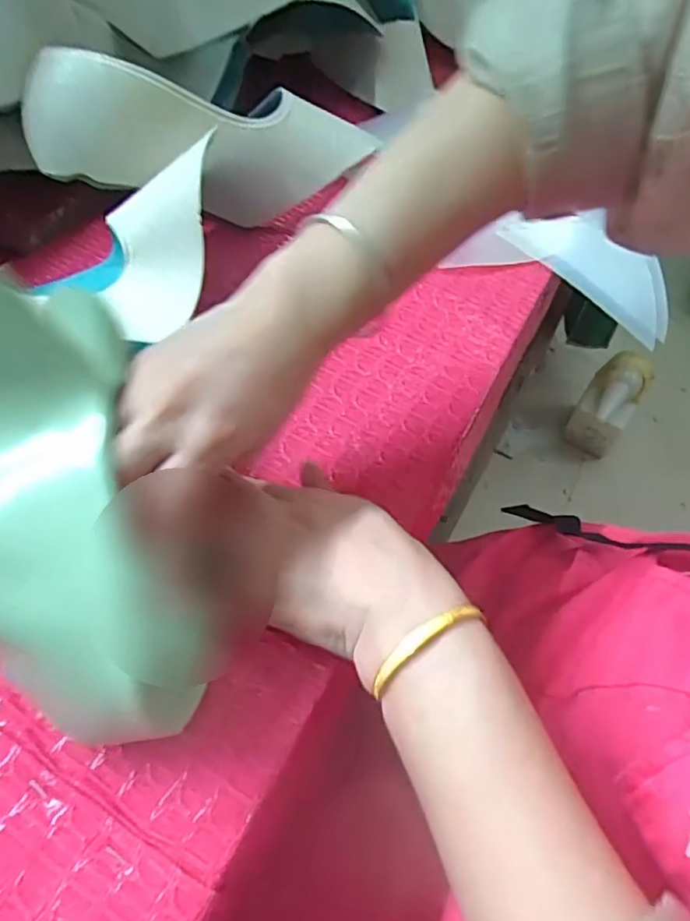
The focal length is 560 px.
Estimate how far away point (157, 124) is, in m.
0.379
